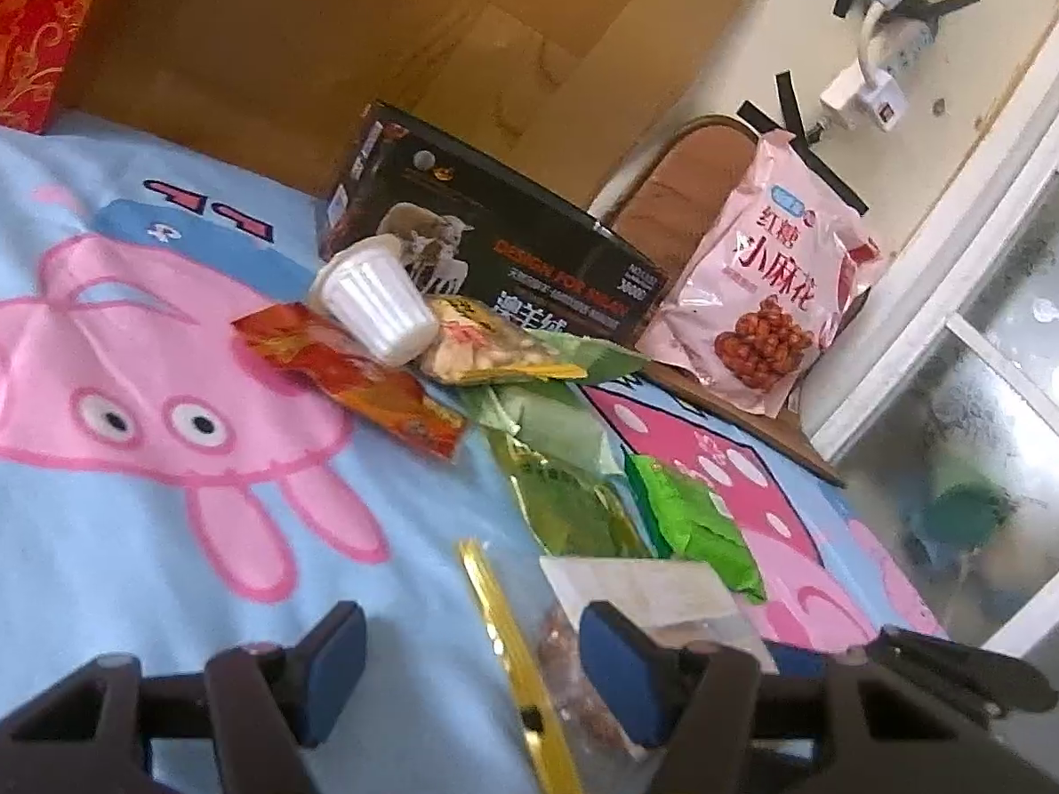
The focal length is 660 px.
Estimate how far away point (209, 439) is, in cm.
18.2
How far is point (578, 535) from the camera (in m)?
0.234
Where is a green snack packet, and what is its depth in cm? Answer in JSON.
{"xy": [685, 524], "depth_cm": 27.7}
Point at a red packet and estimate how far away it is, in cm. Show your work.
Position in the image: (295, 339)
Edge pixels: (252, 313), (460, 436)
Span in pixels = sqrt((460 - 252)**2 + (436 - 313)**2) = 242 px
Real span ~ 9.0 cm
Distance = focal length * real span / span in pixels = 660 * 9.0 / 242 = 24.5 cm
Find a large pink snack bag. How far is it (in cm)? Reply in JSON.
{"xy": [765, 291], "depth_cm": 51.2}
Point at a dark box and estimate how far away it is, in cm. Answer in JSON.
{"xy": [477, 230], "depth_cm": 34.3}
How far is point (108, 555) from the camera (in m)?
0.133
